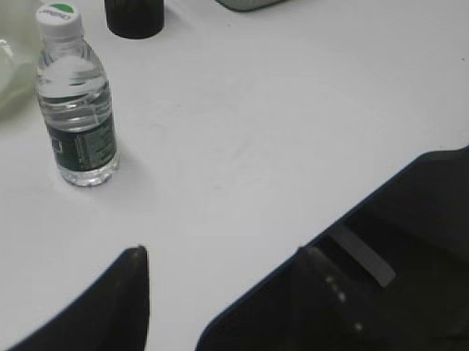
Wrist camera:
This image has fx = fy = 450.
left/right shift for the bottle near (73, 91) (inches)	4.4 left
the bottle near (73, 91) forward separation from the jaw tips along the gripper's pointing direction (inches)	9.8
